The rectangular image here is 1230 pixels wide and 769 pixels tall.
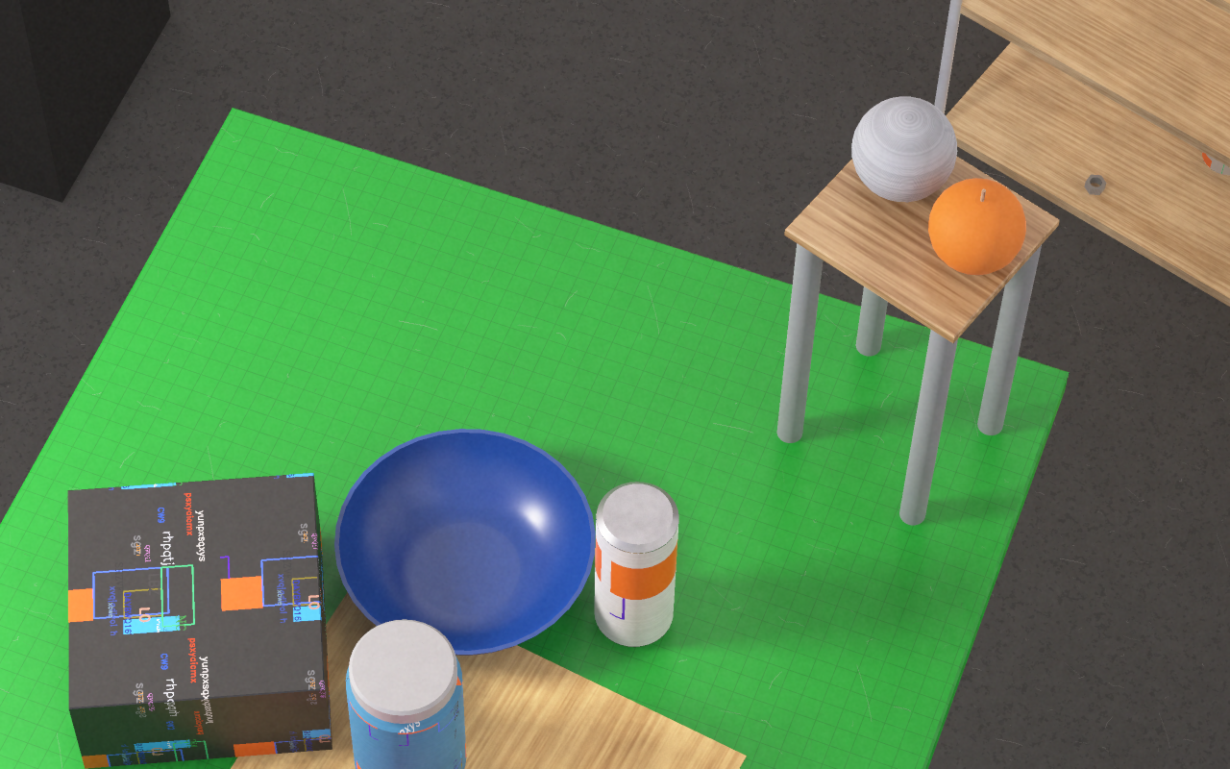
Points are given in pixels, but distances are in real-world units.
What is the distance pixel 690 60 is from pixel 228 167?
127.9 centimetres

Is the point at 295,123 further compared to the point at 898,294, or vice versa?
the point at 295,123

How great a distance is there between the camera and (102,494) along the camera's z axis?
7.126ft

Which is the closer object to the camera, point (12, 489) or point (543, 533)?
point (543, 533)

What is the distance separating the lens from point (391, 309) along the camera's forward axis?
235.9 cm

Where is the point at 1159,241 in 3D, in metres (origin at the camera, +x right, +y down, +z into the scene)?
(0.575, -0.151, 3.495)

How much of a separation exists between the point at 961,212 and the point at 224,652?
1.784 feet

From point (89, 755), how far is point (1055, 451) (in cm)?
146.6

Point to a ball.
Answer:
(904,149)

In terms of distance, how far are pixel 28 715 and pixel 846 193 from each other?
0.637 metres

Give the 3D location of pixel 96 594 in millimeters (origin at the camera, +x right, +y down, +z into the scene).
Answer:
(-334, 135, 2131)

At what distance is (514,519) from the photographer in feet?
7.410

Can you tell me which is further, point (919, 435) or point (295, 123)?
point (295, 123)

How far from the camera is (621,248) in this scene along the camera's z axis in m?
2.391

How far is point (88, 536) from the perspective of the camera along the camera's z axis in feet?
7.069

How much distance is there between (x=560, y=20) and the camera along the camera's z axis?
3.661 meters

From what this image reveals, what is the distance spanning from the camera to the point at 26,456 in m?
3.345

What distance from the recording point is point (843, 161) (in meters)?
3.562

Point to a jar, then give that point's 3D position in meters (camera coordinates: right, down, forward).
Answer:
[405,699], at (-0.129, 0.194, 2.041)
